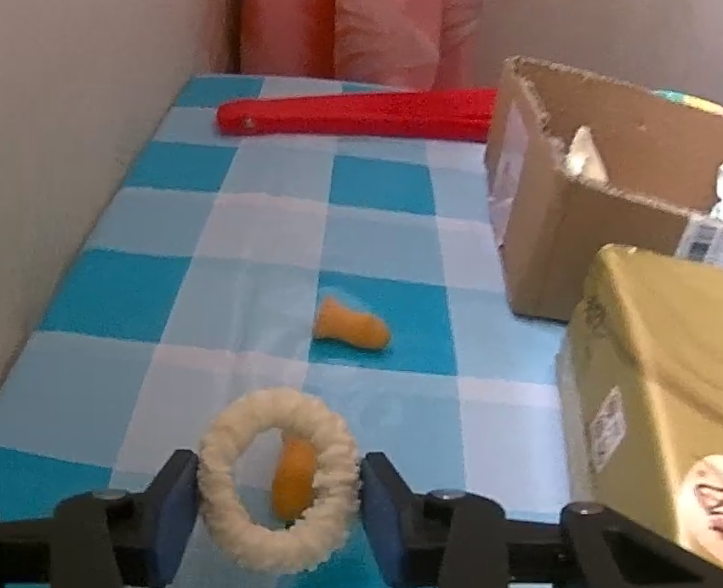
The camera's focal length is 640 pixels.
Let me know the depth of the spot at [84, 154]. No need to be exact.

About 0.26 m.

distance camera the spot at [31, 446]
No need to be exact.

About 0.18 m.

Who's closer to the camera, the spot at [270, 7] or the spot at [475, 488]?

The spot at [475, 488].

